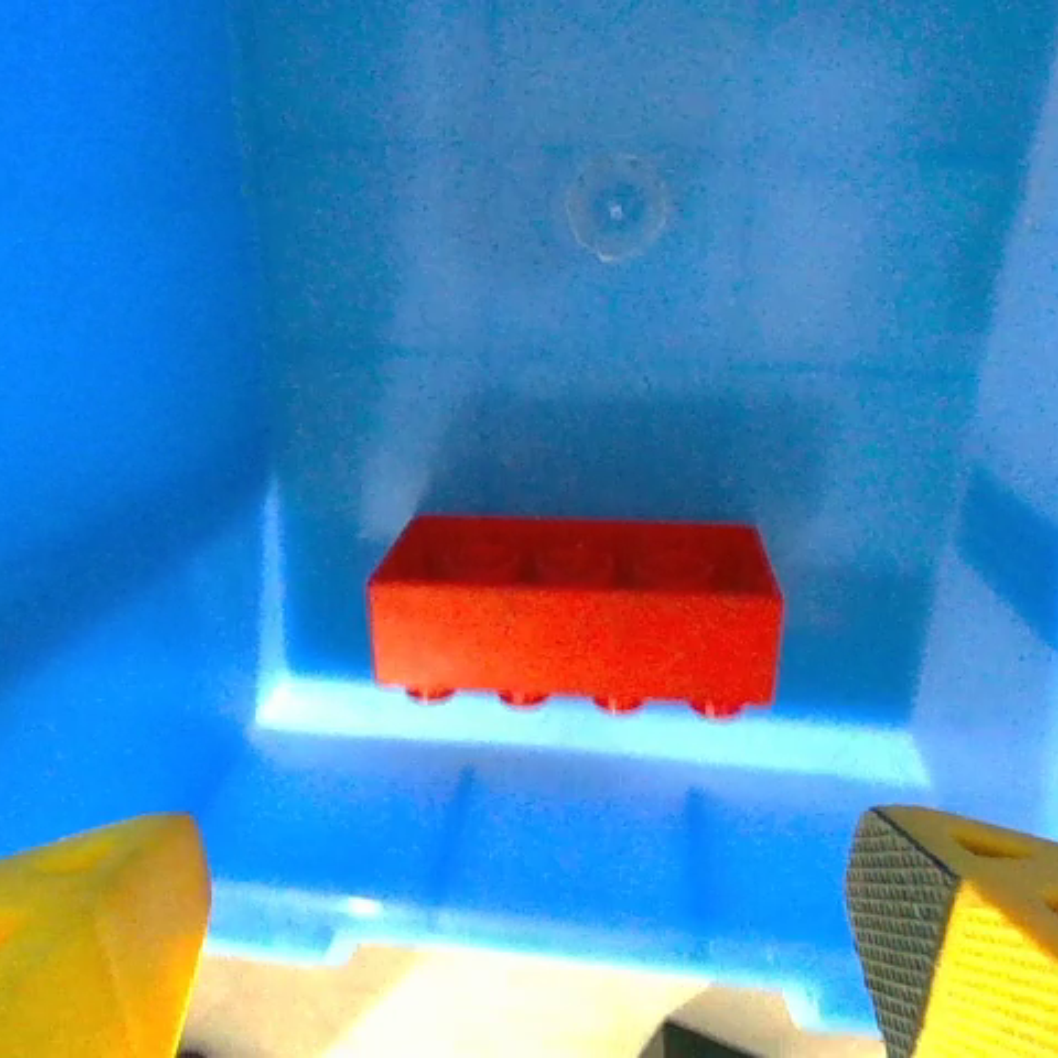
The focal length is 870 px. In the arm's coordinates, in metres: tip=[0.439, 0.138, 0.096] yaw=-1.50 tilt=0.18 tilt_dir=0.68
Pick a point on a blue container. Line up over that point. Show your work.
Blue container: at (40, 441)
Spot straight below the gripper: (556, 666)
Gap right in the image ≈ -0.061 m
Gap up in the image ≈ 0.041 m
Image right, in the arm's axes = (cos(yaw), sin(yaw)) = (cos(-1.50), sin(-1.50)) = (0.071, -0.997)
Image up, in the arm's axes = (-sin(yaw), cos(yaw)) = (0.997, 0.071)
Move = gap right × image right + gap up × image up = -0.061 × (0.071, -0.997) + 0.041 × (0.997, 0.071) = (0.037, 0.064) m
Target = tip + move = (0.439, 0.138) + (0.037, 0.064) = (0.476, 0.202) m
Distance to move = √(0.037² + 0.064²) = 0.074 m
Lined up already (within 0.02 m)? 0.074 ≥ 0.02, so no
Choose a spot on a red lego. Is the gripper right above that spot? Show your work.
Red lego: at (578, 607)
Spot straight below the gripper: (556, 666)
Gap right in the image ≈ 0.003 m
Gap up in the image ≈ 0.011 m
Image right, in the arm's axes = (cos(yaw), sin(yaw)) = (cos(-1.50), sin(-1.50)) = (0.071, -0.997)
Image up, in the arm's axes = (-sin(yaw), cos(yaw)) = (0.997, 0.071)
Move = gap right × image right + gap up × image up = 0.003 × (0.071, -0.997) + 0.011 × (0.997, 0.071) = (0.011, -0.002) m
Target = tip + move = (0.439, 0.138) + (0.011, -0.002) = (0.450, 0.136) m
Distance to move = √(0.011² + (-0.002)²) = 0.011 m
Lined up (within 0.02 m)? 0.011 < 0.02, so yes
